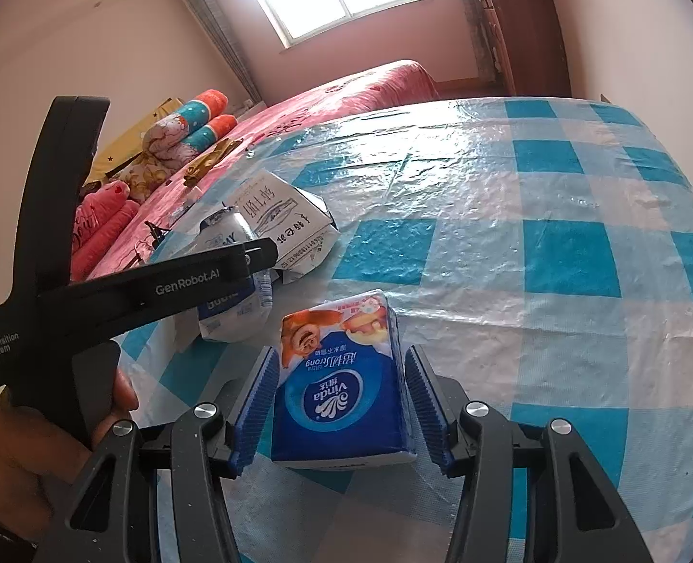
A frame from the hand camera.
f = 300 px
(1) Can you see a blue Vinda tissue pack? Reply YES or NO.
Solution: YES
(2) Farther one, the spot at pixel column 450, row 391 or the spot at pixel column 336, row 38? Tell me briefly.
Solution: The spot at pixel column 336, row 38 is further.
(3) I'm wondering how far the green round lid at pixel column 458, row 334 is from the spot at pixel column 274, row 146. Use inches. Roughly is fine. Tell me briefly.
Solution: I can't answer that: there isn't a green round lid in the photo.
